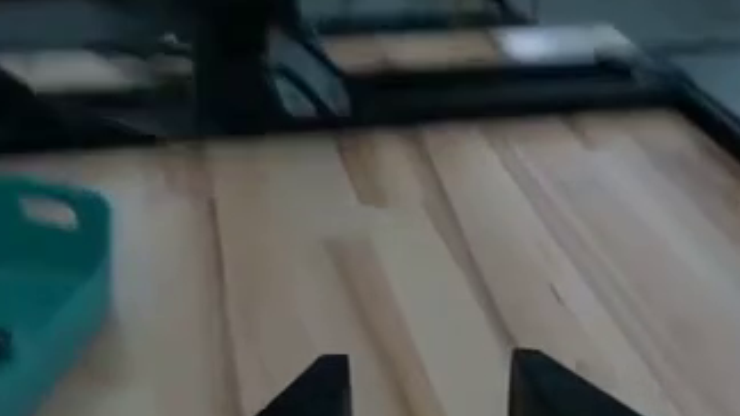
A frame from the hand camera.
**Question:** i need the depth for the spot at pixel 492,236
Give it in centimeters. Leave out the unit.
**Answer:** 46.9

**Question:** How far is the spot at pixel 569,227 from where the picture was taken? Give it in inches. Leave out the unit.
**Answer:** 19.0

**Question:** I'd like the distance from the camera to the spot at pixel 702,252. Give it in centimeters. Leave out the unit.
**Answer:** 46.6

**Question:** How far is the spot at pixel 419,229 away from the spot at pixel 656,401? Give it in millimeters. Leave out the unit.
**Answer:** 175

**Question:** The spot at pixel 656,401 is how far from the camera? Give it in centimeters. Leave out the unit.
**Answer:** 36.1

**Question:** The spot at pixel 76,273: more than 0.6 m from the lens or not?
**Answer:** No.

